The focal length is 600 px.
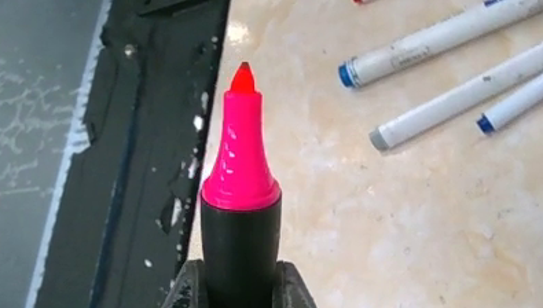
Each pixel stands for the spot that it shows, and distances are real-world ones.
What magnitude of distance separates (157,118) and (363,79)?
0.154 m

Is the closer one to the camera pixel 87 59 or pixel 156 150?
pixel 156 150

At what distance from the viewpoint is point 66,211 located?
0.414 meters

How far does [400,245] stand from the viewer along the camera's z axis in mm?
284

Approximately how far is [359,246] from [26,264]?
0.251 metres

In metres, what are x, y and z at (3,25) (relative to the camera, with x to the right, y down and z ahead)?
(-0.258, -0.123, 0.574)

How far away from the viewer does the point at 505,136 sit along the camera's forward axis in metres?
0.279

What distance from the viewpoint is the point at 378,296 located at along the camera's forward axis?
27.9cm

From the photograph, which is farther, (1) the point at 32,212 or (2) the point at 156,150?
(1) the point at 32,212

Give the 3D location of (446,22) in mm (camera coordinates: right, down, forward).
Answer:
(88, -66, 305)

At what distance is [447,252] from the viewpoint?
0.271 meters

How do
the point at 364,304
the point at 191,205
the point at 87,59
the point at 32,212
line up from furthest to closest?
1. the point at 87,59
2. the point at 32,212
3. the point at 191,205
4. the point at 364,304

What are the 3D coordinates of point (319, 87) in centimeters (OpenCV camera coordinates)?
(2.8, -3.8, 35.0)

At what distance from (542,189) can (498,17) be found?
0.291ft

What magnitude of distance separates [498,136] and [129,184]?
0.766ft

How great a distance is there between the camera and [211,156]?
371 millimetres

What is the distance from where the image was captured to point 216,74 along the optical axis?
0.403 meters

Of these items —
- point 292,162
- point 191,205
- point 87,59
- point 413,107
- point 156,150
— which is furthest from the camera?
point 87,59

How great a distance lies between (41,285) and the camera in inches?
15.63

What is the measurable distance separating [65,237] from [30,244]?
0.037m

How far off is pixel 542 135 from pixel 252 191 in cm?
20.3

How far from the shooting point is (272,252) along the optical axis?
0.388 ft

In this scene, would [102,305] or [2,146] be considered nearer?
[102,305]
